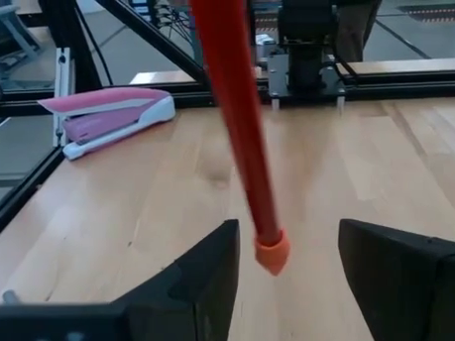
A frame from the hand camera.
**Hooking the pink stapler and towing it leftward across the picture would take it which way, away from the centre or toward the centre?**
away from the centre

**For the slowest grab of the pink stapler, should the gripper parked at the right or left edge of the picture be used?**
right

